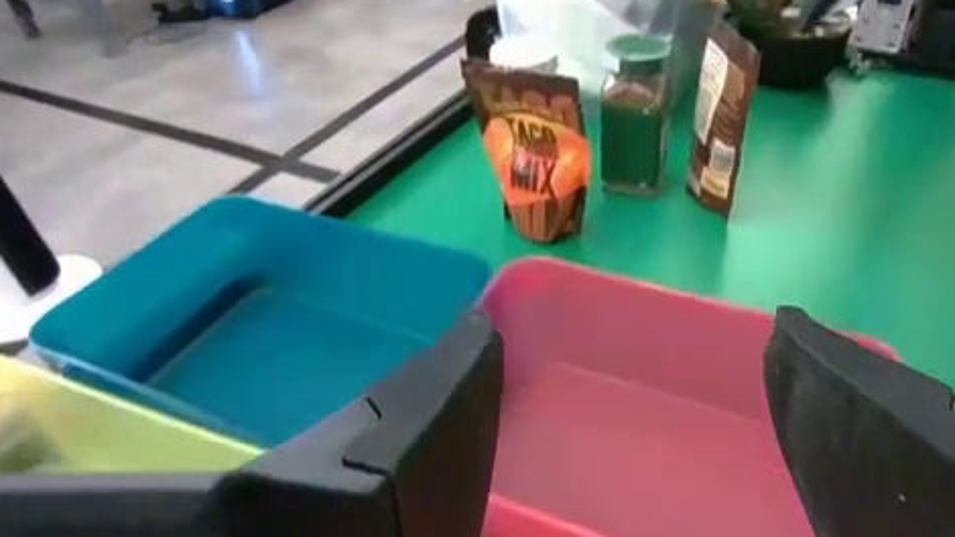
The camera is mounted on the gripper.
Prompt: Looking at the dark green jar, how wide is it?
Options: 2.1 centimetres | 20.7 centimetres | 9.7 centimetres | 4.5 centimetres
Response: 4.5 centimetres

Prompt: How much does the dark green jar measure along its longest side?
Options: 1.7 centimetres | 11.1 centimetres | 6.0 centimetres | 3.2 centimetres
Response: 11.1 centimetres

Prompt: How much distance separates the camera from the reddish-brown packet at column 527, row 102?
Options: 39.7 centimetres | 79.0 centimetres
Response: 39.7 centimetres

